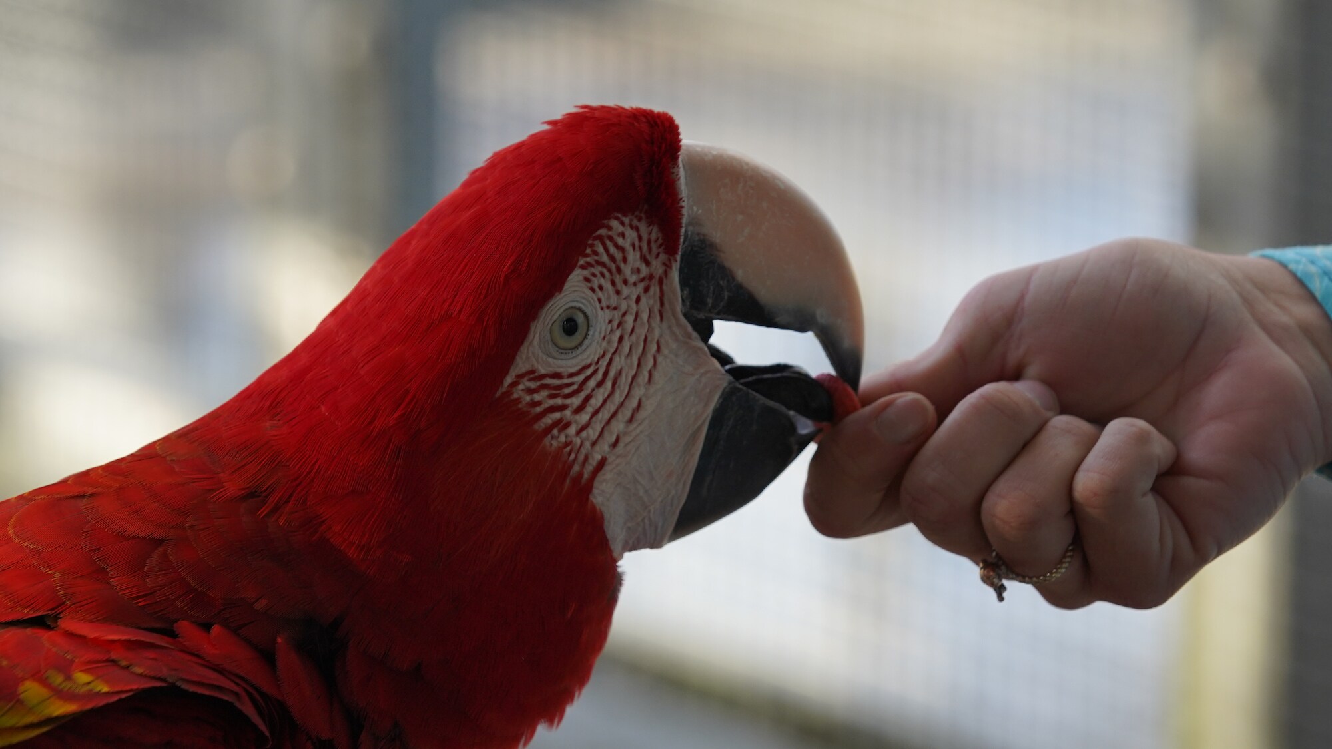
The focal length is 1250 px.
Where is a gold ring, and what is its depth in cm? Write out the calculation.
Location: (1005, 572)
Edges: (980, 577), (1071, 562)
Size in the image = √((1071 - 980)² + (577 - 562)²) = 92 px
Actual size ≈ 1.9 cm
Distance = focal length × actual size / size in the image = 1250 × 1.9 / 92 = 25.8 cm
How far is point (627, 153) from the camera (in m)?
0.23
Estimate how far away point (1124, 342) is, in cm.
27.6
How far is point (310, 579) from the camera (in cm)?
20.9
